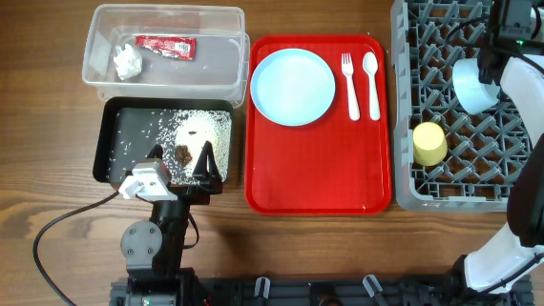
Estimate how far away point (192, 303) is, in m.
0.703
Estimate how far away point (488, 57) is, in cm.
64.9
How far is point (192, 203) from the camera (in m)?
0.727
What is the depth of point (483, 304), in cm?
73.7
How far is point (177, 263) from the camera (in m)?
0.661
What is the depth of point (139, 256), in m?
0.580
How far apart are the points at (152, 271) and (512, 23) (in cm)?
63.6
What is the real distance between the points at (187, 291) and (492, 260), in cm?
44.5
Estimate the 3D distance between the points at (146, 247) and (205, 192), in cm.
15.3
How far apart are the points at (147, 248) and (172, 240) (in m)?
0.051
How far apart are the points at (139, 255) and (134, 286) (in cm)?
9.3
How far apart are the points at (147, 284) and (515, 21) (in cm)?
68.3
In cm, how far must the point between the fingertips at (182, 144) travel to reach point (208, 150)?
5.7
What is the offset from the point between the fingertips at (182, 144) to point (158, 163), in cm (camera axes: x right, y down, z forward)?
-4.5, 3.4, 1.1
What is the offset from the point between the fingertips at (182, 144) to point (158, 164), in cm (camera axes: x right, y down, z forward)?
-4.5, 3.5, 1.1
